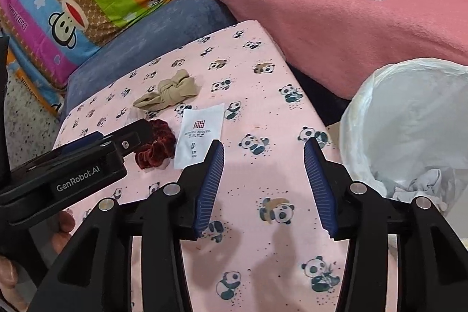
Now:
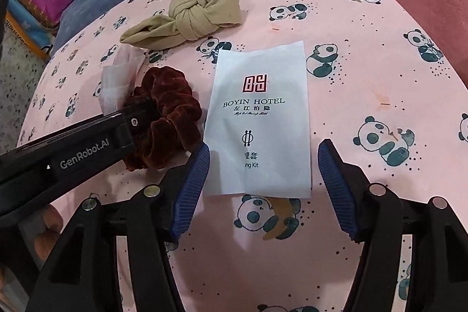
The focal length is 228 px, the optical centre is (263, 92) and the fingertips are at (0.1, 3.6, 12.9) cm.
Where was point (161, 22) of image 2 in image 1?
[154, 96]
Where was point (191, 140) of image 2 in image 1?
[170, 151]
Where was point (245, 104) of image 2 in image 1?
[193, 133]
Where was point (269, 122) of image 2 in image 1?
[203, 140]
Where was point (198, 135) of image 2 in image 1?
[173, 149]
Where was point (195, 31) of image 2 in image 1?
[172, 100]
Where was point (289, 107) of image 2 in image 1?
[212, 133]
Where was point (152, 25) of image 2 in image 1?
[149, 97]
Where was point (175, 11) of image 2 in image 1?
[161, 89]
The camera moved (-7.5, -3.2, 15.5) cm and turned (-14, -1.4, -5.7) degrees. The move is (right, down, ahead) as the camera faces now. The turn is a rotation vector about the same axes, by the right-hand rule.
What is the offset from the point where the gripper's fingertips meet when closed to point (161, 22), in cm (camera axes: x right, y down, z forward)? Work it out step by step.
Same point in image 1: (154, 96)
Lens distortion: too large to triangulate
Estimated depth ≈ 18.1 cm
Right of the camera ≈ -9.1 cm
Down from the camera ≈ -6.2 cm
From the fingertips = (right, down, depth) - fingertips = (-9.1, -6.2, 18.1) - (0.1, 3.6, 12.9) = (-9.2, -9.8, 5.2) cm
Would closing now pinch that exact spot? no
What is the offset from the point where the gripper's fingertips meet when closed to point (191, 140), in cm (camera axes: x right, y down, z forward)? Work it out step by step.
Same point in image 1: (170, 151)
Lens distortion: too large to triangulate
Estimated depth ≈ 13.1 cm
Right of the camera ≈ -4.4 cm
Down from the camera ≈ 3.0 cm
From the fingertips = (right, down, depth) - fingertips = (-4.4, 3.0, 13.1) - (0.1, 3.6, 12.9) = (-4.5, -0.6, 0.2) cm
Would closing now pinch that exact spot? maybe
